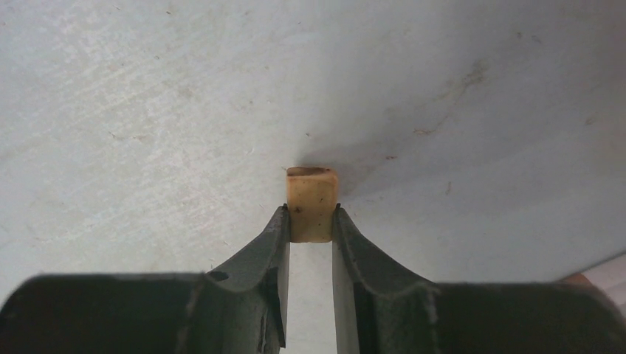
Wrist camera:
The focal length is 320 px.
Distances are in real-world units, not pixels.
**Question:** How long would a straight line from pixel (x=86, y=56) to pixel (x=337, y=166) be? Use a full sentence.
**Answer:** A straight line from pixel (x=86, y=56) to pixel (x=337, y=166) would be 11.2 cm long.

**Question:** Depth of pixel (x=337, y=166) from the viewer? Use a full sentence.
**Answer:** The estimated depth of pixel (x=337, y=166) from the camera is 15.3 cm.

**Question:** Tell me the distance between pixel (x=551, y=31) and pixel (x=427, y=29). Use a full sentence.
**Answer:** Pixel (x=551, y=31) and pixel (x=427, y=29) are 5.8 cm apart.

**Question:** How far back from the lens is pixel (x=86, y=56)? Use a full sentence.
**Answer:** The estimated depth of pixel (x=86, y=56) from the camera is 12.2 cm.

